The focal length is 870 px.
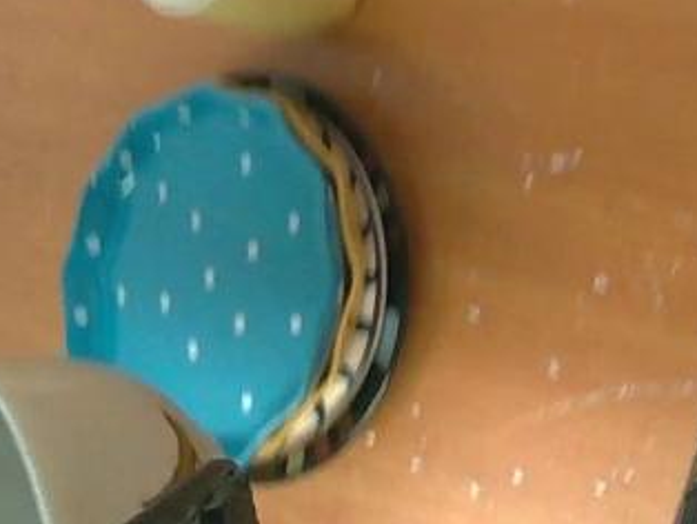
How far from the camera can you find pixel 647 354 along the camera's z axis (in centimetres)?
37.4

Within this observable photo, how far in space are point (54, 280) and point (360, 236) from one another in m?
0.292

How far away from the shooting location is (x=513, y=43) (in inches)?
16.25

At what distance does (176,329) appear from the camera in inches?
18.72

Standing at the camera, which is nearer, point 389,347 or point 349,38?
point 389,347

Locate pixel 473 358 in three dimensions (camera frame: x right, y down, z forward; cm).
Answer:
(6.2, 4.7, 42.7)

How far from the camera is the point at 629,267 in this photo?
1.243 ft

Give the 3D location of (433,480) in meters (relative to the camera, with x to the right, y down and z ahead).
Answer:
(0.044, 0.109, 0.442)

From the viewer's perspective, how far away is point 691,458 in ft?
1.191

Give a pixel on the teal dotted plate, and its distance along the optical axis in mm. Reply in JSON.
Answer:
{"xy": [207, 276], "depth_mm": 464}

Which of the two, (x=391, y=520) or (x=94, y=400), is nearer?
(x=94, y=400)

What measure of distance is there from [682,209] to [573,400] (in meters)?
0.101

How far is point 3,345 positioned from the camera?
0.663m

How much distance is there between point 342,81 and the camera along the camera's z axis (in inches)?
18.73

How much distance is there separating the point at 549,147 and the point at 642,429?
0.444ft

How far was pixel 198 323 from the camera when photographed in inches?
18.34

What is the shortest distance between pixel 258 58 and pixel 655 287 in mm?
269

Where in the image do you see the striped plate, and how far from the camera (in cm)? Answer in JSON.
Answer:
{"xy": [385, 318], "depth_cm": 42.7}

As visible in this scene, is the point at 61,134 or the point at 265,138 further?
the point at 61,134
